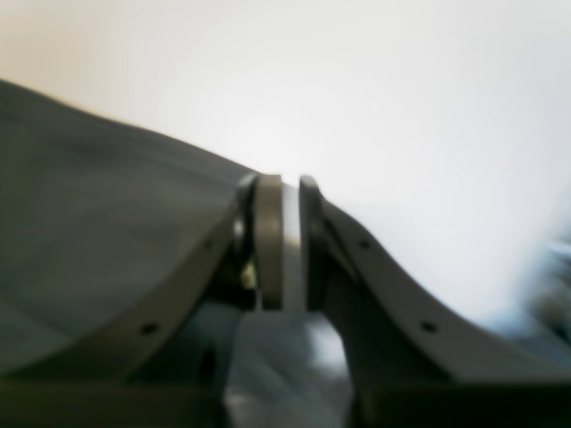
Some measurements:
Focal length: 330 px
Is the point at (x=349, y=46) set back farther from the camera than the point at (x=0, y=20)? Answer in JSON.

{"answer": true}

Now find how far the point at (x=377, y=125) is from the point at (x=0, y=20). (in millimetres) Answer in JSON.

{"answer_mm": 225}

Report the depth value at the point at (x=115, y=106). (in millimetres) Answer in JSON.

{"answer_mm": 162}

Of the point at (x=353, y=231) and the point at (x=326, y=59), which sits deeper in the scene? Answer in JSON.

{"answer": "point at (x=326, y=59)"}

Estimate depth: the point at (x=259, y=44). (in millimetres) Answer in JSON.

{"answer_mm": 184}

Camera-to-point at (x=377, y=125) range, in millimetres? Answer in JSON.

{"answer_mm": 255}

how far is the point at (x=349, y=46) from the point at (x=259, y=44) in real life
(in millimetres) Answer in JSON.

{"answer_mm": 66}

